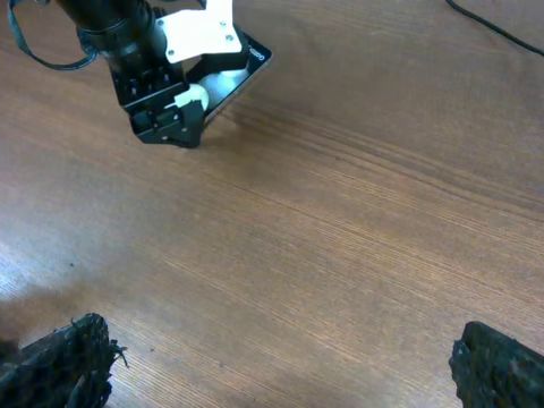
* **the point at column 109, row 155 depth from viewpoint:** 45.3 cm.
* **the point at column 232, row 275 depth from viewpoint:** 36.8 cm.
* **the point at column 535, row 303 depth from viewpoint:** 30.4 cm.
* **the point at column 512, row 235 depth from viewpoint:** 32.5 cm.
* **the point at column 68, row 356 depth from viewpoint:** 8.0 cm.
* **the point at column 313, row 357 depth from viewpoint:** 32.7 cm.
